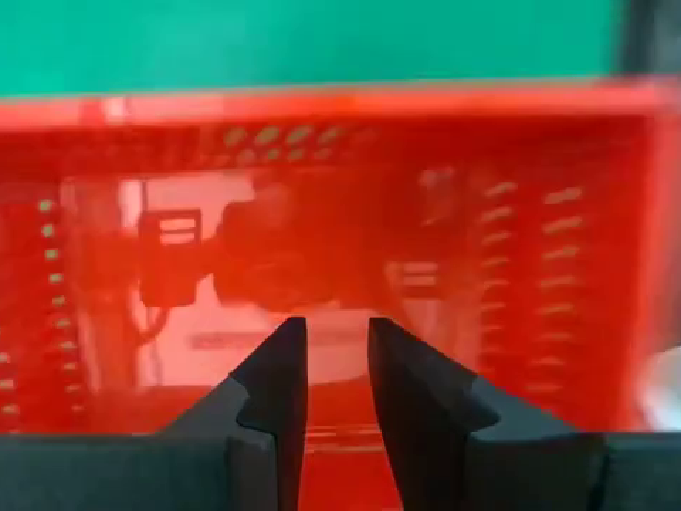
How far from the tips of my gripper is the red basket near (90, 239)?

roughly 8.7 centimeters

